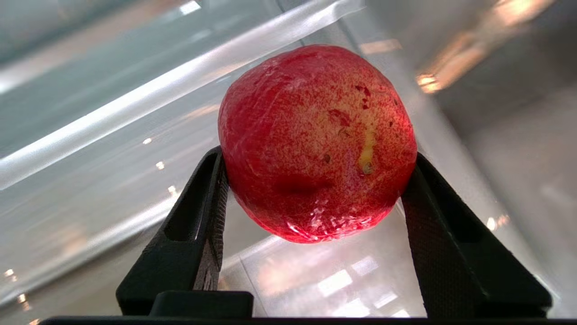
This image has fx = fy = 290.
Say the depth of the spot at [237, 224]. Measure in cm.
29.2

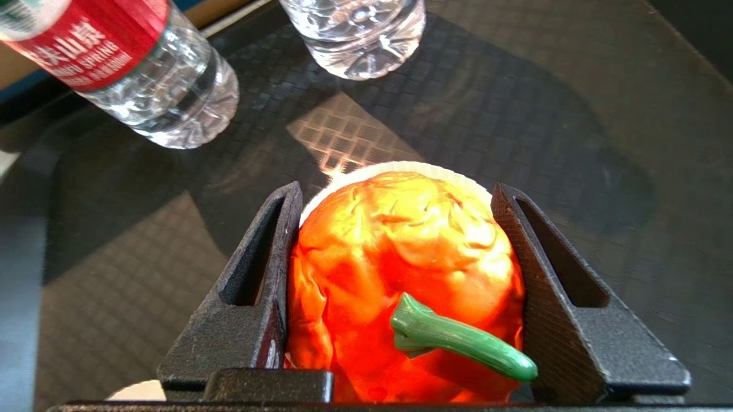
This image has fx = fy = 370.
Say the depth of the spot at [341, 75]. Measure in cm.
19.7

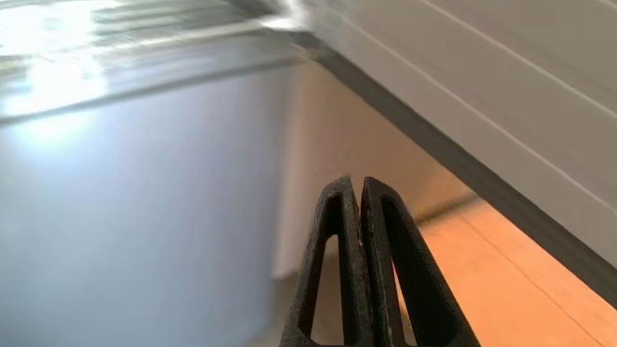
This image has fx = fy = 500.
Say the depth of the spot at [87, 71]. Measure in cm.
57.0

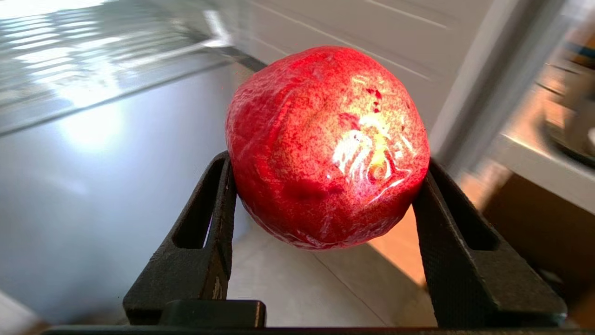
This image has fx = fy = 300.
Say the depth of the floor tiles near [298, 288]. Measure in cm.
113.5

